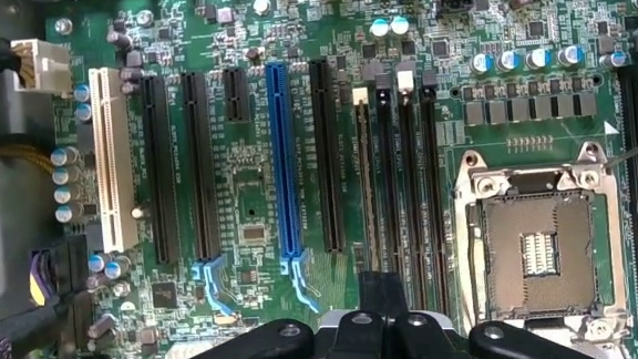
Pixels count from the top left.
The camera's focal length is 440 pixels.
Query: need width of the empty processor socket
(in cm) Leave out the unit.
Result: 4.8
